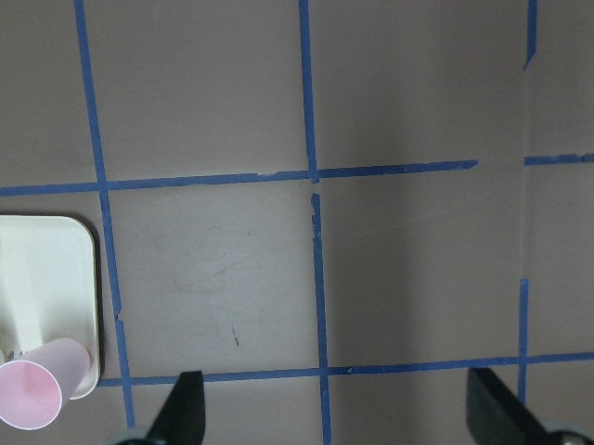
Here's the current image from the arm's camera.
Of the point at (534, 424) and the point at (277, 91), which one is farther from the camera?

the point at (277, 91)

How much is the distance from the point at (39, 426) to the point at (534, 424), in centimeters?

approx. 49.3 cm

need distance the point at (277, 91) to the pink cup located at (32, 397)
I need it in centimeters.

approx. 43.5 cm

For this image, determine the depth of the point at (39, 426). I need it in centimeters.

approx. 44.2 cm

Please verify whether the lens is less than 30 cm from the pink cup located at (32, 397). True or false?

false

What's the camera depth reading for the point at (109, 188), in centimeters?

approx. 49.1 cm

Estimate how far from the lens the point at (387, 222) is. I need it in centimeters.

approx. 49.6 cm

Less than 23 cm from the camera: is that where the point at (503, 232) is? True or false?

false

